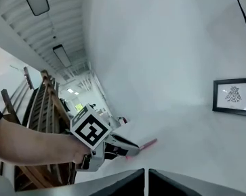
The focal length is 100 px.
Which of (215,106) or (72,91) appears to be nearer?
(215,106)

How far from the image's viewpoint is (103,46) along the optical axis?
1.353 m

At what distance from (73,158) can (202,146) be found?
0.320m

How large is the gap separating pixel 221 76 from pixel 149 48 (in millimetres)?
418

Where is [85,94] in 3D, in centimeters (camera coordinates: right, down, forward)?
(-174.2, -20.3, 490.6)

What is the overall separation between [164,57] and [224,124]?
41.2cm

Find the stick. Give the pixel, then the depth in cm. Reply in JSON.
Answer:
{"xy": [147, 144], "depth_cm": 29.8}

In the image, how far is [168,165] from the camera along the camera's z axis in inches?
7.18

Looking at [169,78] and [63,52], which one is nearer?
[169,78]

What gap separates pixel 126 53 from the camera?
85.9 cm

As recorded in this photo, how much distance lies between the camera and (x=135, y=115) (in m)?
1.336

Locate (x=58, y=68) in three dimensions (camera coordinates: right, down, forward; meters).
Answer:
(-2.170, -1.038, 3.367)

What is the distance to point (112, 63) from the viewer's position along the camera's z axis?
50.49 inches

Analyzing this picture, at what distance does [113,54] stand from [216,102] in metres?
1.088

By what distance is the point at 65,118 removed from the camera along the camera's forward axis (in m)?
2.637

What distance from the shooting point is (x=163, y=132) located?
1.070 feet

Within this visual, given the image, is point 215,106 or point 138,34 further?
point 138,34

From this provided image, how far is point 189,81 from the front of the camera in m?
0.393
